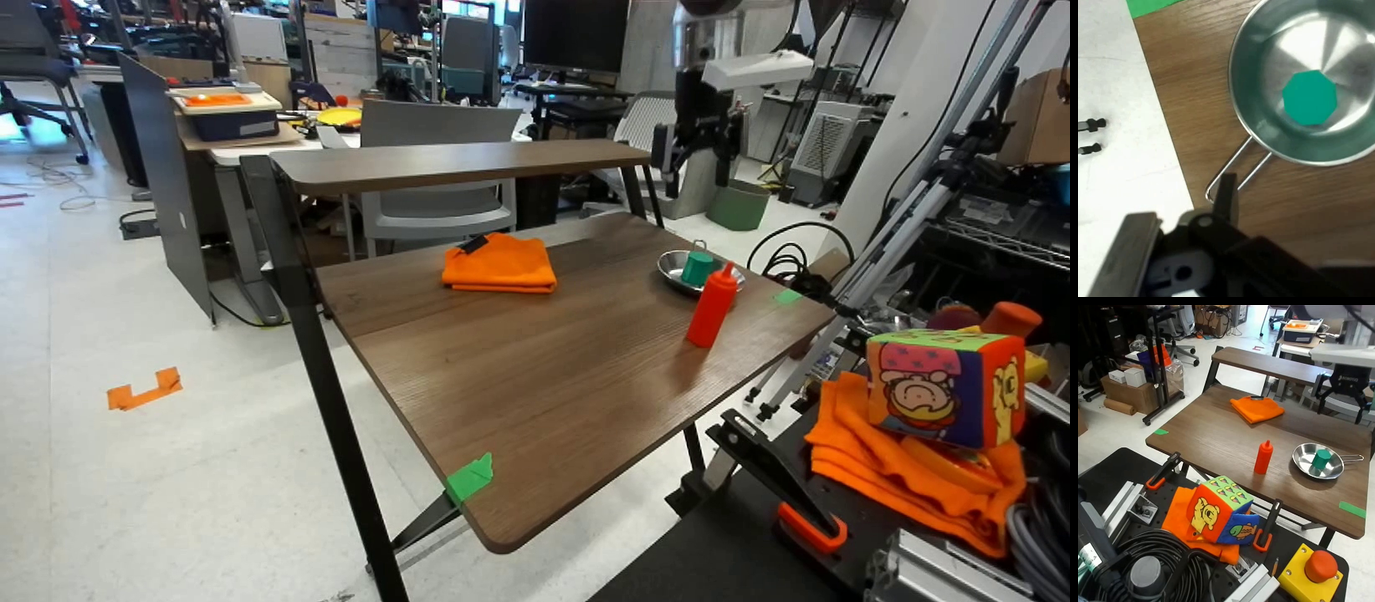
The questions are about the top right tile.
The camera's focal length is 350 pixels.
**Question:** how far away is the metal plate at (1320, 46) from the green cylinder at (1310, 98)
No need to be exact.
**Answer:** about 42mm

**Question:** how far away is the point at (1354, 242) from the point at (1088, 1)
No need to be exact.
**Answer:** about 1081mm

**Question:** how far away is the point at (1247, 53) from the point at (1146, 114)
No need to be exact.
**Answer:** about 888mm

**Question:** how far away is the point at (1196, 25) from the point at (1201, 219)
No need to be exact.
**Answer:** about 228mm

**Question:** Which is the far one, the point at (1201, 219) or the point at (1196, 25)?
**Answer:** the point at (1196, 25)

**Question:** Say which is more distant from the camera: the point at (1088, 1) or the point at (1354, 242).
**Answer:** the point at (1088, 1)

